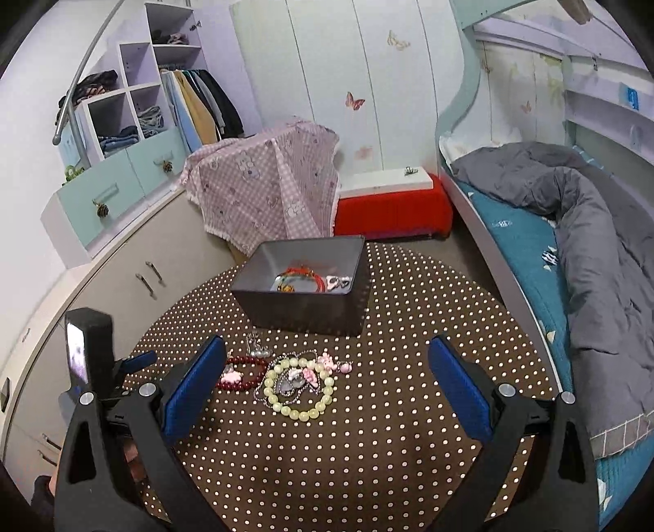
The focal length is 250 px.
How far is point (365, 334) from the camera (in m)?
0.27
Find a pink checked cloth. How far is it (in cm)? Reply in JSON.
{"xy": [269, 185], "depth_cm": 97.2}
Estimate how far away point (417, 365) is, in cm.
22.0
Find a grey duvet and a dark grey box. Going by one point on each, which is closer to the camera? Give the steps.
Grey duvet: pixel (532, 176), depth: about 78.0 cm
Dark grey box: pixel (337, 313), depth: about 24.6 cm
Depths: 24.6 < 78.0
Closer: dark grey box
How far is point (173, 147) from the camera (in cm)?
96.8
